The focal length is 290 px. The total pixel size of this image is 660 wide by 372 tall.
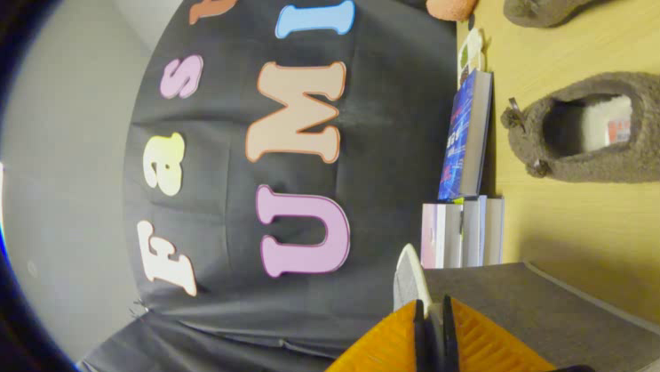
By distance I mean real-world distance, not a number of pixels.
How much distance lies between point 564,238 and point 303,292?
0.858 metres

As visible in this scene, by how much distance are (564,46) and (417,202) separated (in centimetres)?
69.7

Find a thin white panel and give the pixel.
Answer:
[409, 274]

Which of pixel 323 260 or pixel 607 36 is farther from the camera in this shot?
pixel 323 260

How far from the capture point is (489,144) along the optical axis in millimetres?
457

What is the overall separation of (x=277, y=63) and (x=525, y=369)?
105.8cm

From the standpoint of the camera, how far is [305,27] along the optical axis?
91.1 centimetres

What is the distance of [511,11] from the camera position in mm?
244

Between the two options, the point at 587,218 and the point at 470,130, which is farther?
the point at 470,130

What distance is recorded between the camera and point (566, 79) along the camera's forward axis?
21.9 cm

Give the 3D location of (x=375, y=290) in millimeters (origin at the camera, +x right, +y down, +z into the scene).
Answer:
(129, 391, 895)

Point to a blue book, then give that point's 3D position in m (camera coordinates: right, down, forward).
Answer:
(467, 135), at (0.224, -0.099, 0.438)

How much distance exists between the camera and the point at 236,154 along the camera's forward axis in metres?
0.954

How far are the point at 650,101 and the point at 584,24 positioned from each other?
7.54 inches

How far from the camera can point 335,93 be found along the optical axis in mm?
898

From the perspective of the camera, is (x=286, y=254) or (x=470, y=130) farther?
(x=286, y=254)

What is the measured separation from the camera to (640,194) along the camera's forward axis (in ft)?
0.388

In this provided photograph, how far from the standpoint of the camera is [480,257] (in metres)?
0.397

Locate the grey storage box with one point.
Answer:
(567, 329)

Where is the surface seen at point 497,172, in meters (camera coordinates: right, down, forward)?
(0.270, -0.027, 0.417)
